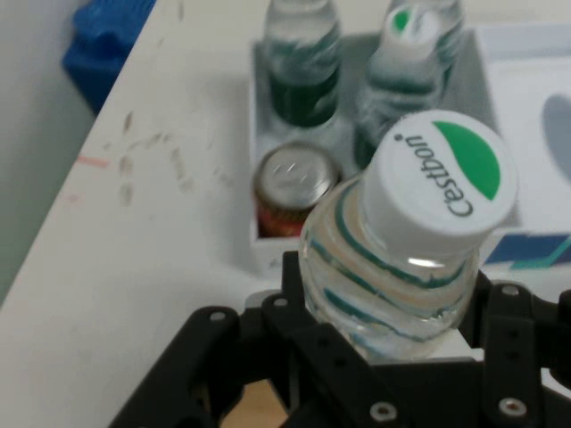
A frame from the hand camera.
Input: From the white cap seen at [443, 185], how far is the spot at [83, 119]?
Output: They're about 70.1 cm apart.
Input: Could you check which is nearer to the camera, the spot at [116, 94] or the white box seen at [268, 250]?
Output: Going with the white box seen at [268, 250].
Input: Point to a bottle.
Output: [393, 275]
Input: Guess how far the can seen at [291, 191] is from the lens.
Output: 35.6 cm, roughly.
